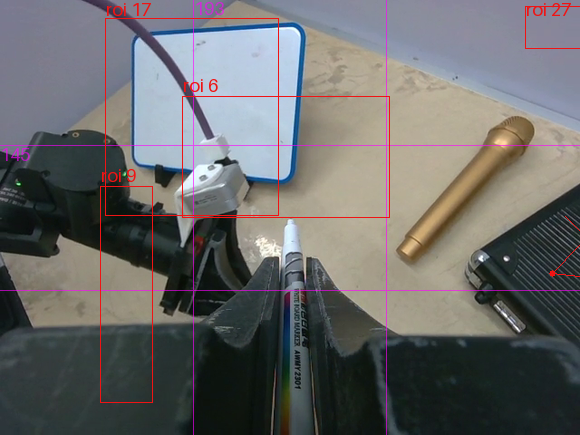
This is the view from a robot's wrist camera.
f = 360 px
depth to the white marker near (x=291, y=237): 17.1 cm
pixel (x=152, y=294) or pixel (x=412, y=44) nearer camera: Pixel (x=152, y=294)
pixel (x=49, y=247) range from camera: 29.1 cm
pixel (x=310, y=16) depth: 72.2 cm
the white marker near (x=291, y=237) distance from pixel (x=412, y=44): 55.0 cm
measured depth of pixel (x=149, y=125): 57.4 cm
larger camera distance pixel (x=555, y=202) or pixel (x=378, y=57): Pixel (x=378, y=57)
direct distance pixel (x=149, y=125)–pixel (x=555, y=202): 56.4 cm
